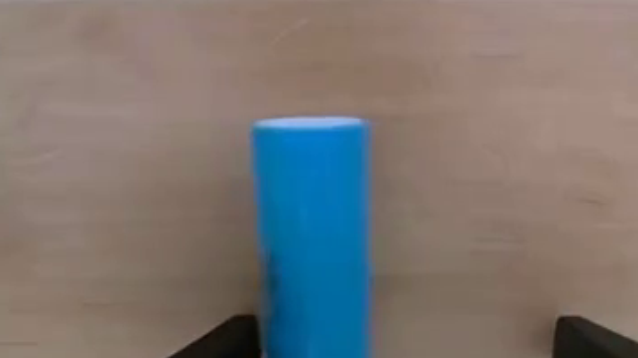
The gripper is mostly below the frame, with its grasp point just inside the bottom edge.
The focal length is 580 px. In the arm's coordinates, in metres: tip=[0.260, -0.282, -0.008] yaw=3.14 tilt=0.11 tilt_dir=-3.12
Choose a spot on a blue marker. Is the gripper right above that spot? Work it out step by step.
Blue marker: pixel (311, 313)
Spot straight below the gripper: (404, 326)
Offset right in the image ≈ -0.019 m
Offset up in the image ≈ 0.012 m
Image right, in the arm's axes = (cos(yaw), sin(yaw)) = (cos(3.14), sin(3.14)) = (-1.000, 0.002)
Image up, in the arm's axes = (-sin(yaw), cos(yaw)) = (-0.002, -1.000)
Move = offset right × image right + offset up × image up = -0.019 × (-1.000, 0.002) + 0.012 × (-0.002, -1.000) = (0.019, -0.012) m
Goal = tip + move = (0.260, -0.282) + (0.019, -0.012) = (0.279, -0.294) m
Length of the move = √(0.019² + (-0.012)²) = 0.022 m
Lined up (within 0.02 m)? 0.022 ≥ 0.02, so no
